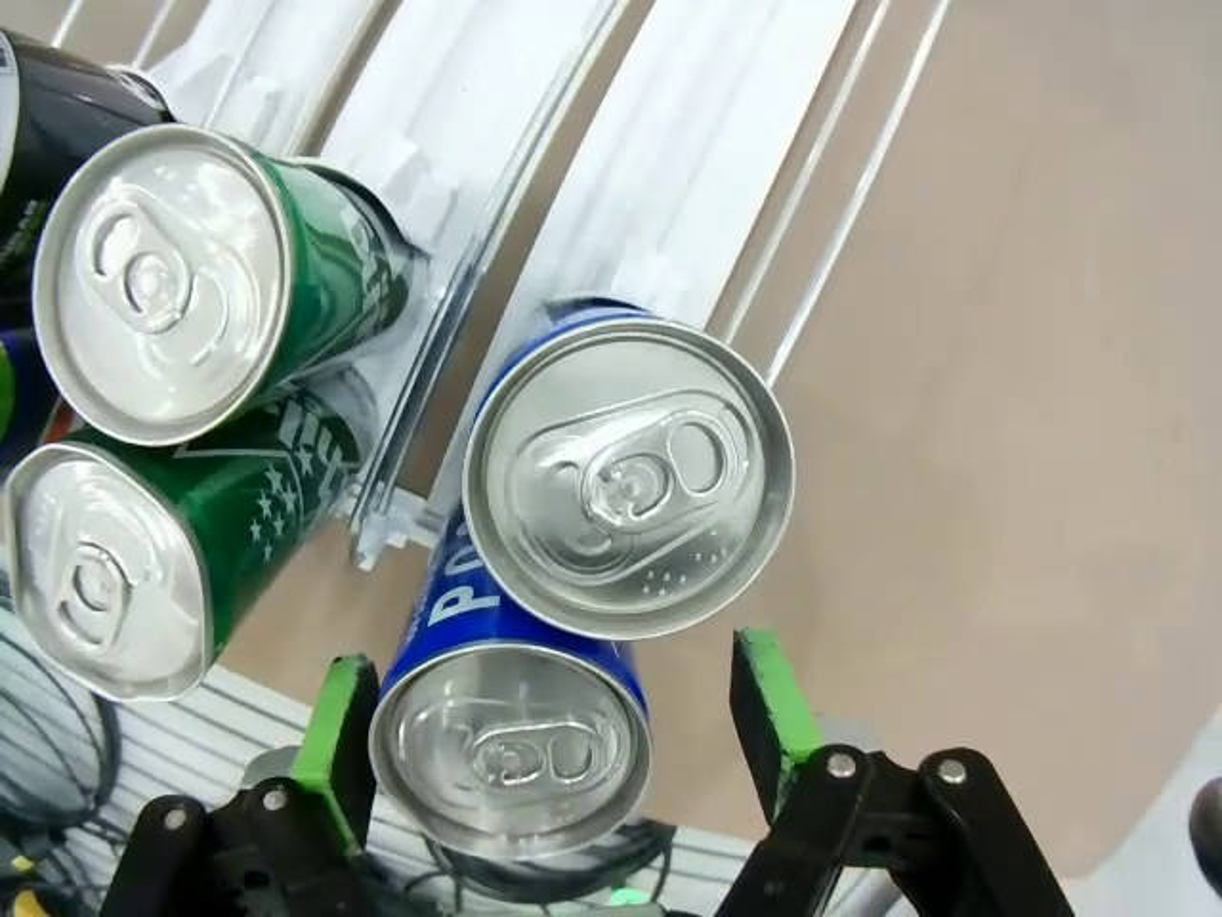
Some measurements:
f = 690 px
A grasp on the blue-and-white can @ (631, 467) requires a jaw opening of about 51 millimetres.
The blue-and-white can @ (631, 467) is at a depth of 102 millimetres.
